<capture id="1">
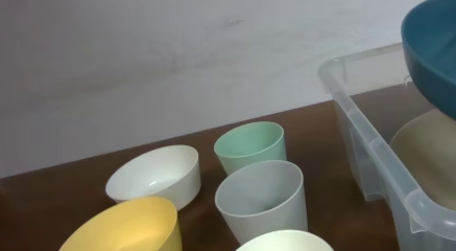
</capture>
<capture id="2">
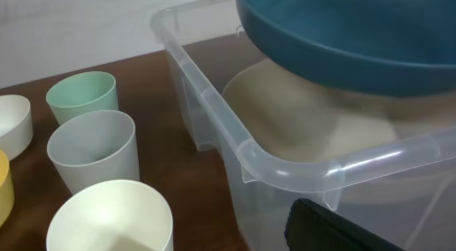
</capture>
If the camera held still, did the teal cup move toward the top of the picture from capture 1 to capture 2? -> Yes
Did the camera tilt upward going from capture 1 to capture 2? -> No
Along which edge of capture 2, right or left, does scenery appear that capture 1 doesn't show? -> Right
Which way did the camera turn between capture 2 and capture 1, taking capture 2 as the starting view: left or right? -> Left
